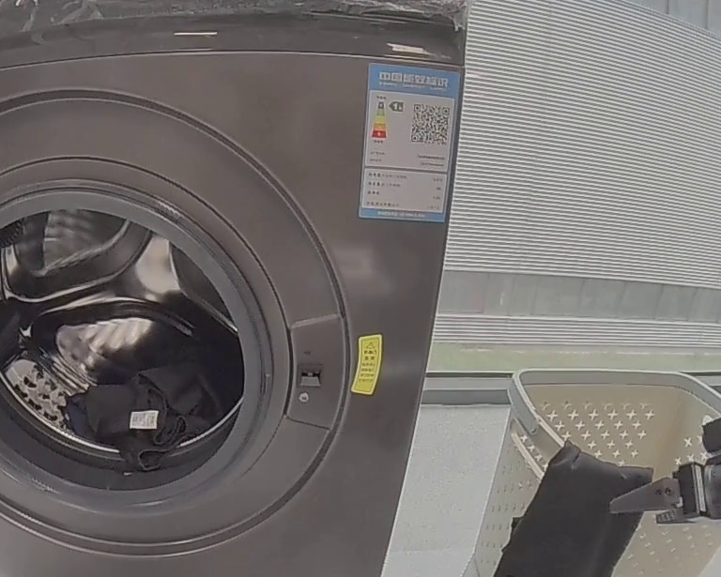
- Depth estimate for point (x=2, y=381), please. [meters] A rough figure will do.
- approximately 0.43 meters
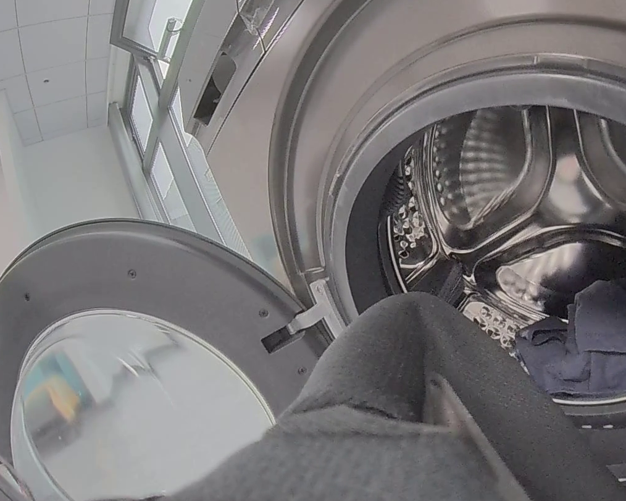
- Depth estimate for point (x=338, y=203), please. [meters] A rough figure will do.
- approximately 0.23 meters
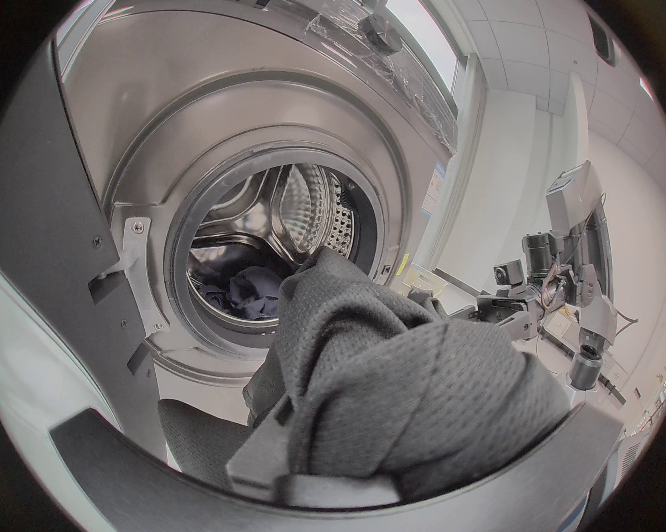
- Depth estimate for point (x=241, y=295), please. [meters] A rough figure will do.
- approximately 0.40 meters
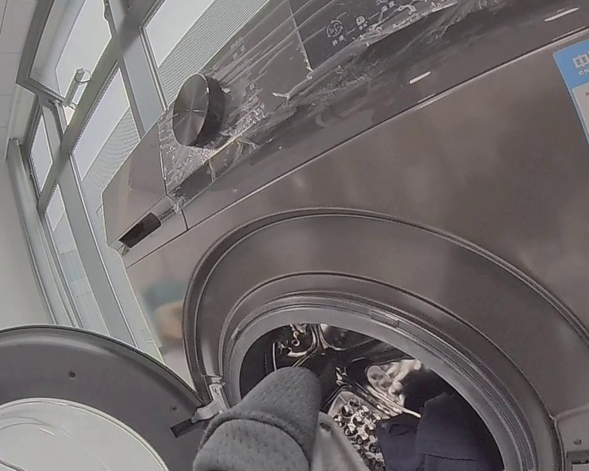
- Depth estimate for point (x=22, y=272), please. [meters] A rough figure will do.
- approximately 2.87 meters
